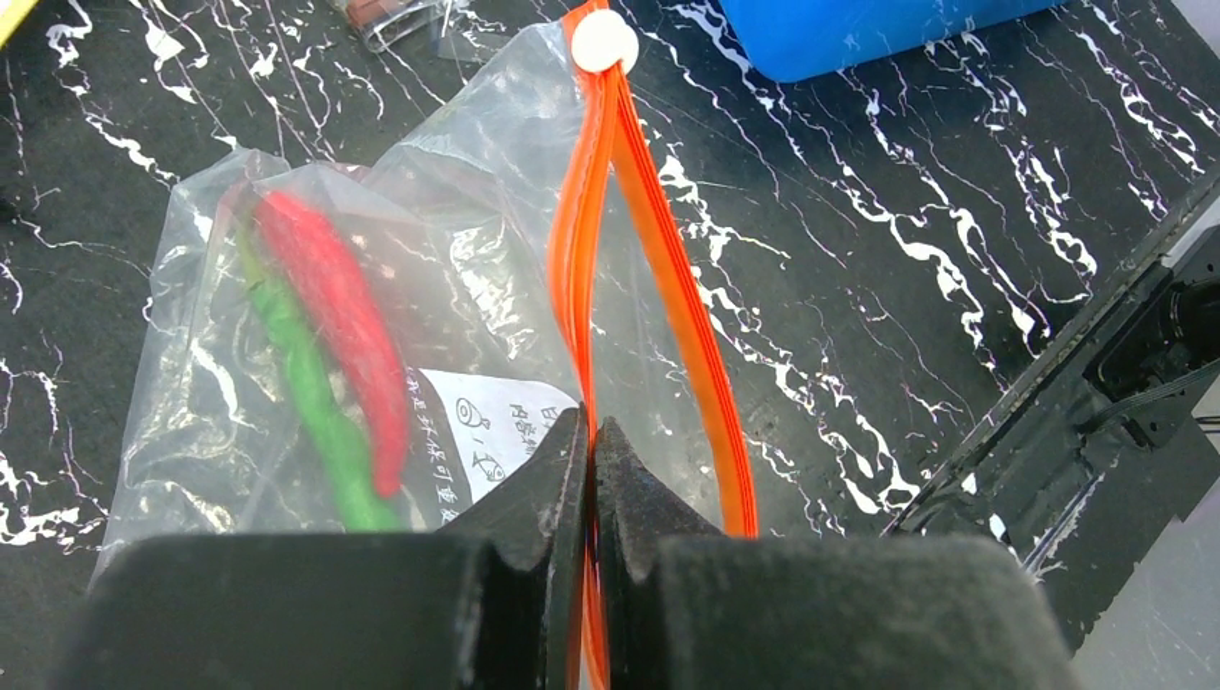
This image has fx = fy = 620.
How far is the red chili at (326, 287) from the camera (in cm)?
31.0
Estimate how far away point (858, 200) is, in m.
0.40
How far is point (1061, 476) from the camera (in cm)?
39.2
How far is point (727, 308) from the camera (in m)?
0.36
